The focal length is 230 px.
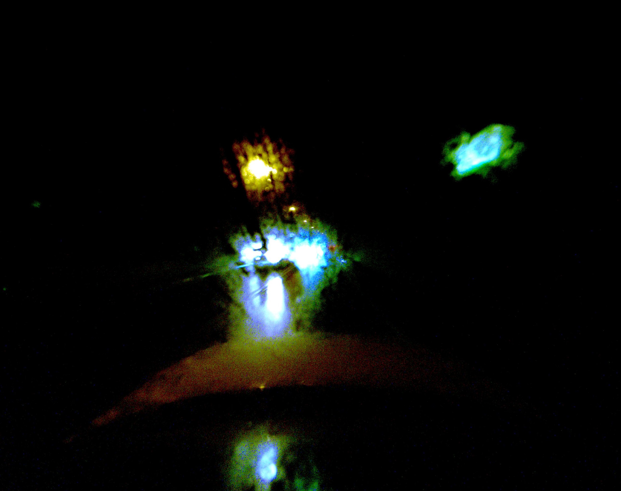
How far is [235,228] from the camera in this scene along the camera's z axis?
19676mm

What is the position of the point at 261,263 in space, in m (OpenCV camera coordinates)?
(-3.65, 1.33, 15.95)

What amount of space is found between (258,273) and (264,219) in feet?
39.7

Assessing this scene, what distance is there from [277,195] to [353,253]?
38.9 feet

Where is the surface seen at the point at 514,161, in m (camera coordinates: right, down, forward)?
(3.12, -1.27, 3.63)

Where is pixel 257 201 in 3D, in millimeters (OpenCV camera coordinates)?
(-4418, -3253, 17886)

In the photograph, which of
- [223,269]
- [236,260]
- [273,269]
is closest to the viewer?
[223,269]

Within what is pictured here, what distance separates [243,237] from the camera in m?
21.4

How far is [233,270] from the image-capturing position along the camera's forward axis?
1511cm

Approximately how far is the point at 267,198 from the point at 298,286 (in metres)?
9.95

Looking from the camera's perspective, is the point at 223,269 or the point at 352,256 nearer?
the point at 223,269

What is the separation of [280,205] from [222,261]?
6.72 meters

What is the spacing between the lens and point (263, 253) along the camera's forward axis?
16.1 meters

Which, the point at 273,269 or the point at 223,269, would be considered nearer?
the point at 223,269

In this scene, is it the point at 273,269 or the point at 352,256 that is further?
the point at 352,256

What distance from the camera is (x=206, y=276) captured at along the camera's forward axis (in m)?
11.8

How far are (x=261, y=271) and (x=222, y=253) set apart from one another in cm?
356

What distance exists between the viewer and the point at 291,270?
14873 mm

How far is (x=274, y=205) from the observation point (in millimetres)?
19710

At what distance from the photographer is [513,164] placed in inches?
144

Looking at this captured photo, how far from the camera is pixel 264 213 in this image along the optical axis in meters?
23.1

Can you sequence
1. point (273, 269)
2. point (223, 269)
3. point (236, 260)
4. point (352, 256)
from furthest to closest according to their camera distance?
point (352, 256) > point (236, 260) > point (273, 269) > point (223, 269)

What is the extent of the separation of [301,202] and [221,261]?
24.8ft
